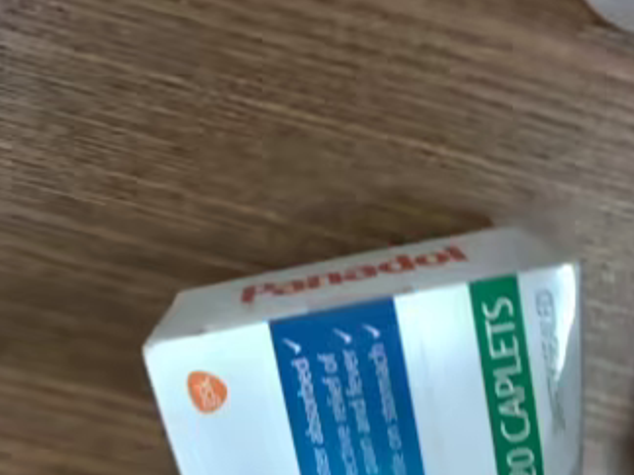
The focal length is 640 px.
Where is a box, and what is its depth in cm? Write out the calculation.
Pixel: (366, 376)
Opposite edges: (172, 446), (579, 439)
Apparent span = sqrt((579 - 172)^2 + (446 - 439)^2) = 407 px
Real span: about 4.7 cm
Distance = focal length * real span / apparent span = 640 * 4.7 / 407 = 7.4 cm
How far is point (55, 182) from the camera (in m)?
0.091
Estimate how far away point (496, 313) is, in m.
0.070
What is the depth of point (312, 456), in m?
0.073
